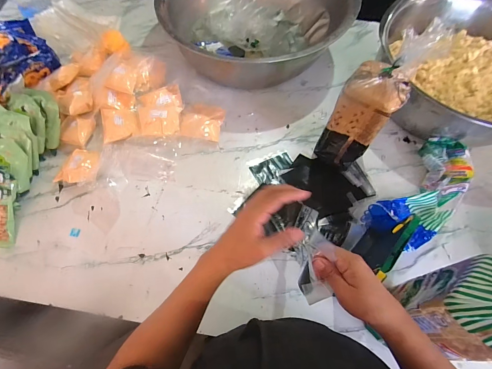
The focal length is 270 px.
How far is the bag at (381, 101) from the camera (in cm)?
60.2
